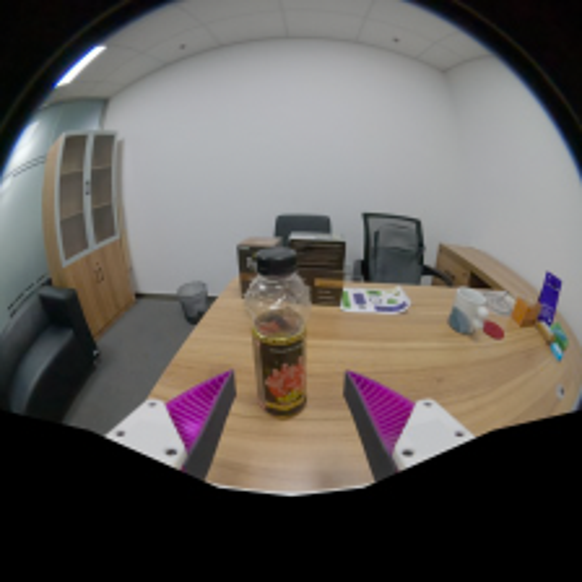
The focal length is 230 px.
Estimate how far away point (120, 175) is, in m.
1.513
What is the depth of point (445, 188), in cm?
144.9
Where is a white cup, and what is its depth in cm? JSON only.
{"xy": [468, 302], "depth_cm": 40.9}
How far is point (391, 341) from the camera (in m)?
0.439
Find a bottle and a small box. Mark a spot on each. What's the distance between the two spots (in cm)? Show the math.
Bottle: pixel (276, 302), depth ~ 21.9 cm
Small box: pixel (248, 250), depth ~ 54.8 cm
Gap across the image ~ 14.4 cm
Depth gap = 54.8 - 21.9 = 32.9 cm
Straight-line distance = sqrt(gap across the image**2 + depth gap**2) = sqrt(14.4**2 + 32.9**2) = 35.9 cm
